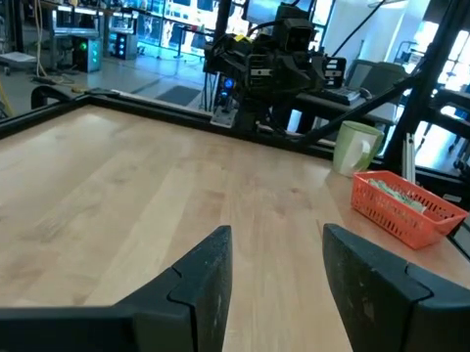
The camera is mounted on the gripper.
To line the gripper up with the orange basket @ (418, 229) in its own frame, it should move 23.0 cm to the right and 16.2 cm down.
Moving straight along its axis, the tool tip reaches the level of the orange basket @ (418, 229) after 29.6 cm.
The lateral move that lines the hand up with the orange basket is 23.0 cm to the right.
